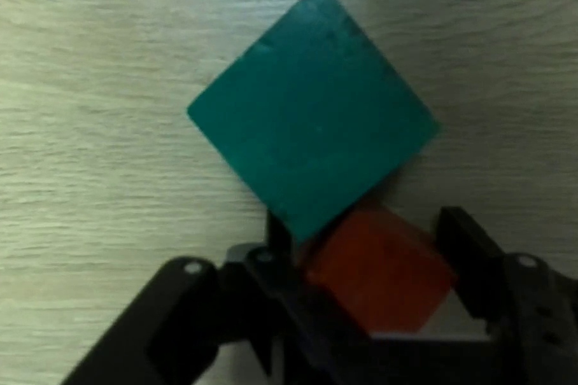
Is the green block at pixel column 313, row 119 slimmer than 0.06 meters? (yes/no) yes
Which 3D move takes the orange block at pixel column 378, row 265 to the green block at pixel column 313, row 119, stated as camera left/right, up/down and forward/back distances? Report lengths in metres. left by 0.022 meters, up by 0.041 meters, back by 0.022 meters
